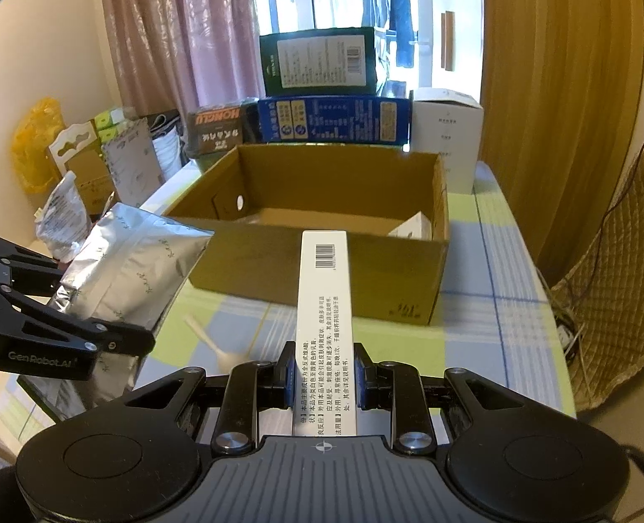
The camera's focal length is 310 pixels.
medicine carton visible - True.
